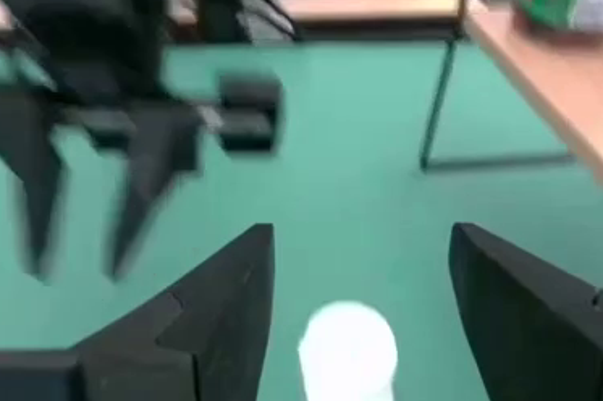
(1) Tell me whether the hand should shift up or down, as the wrist camera sees it, to point at the white bottle at <346, 346>.
Solution: It has to go down to point at the white bottle at <346, 346>.
(2) Would moving the gripper 200 millimetres in its pointing direction leave it still before the white bottle at <346, 346>?
Solution: No
